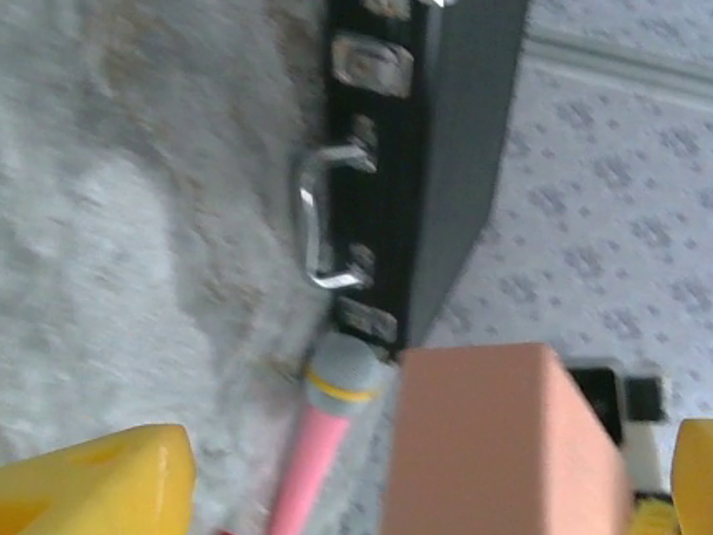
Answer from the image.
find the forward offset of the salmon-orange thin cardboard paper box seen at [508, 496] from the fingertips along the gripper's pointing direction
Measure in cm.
3.5
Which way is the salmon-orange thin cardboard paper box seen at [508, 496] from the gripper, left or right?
right
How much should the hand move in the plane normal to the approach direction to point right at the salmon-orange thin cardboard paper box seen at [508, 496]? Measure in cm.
right: 1.8, then down: 4.7
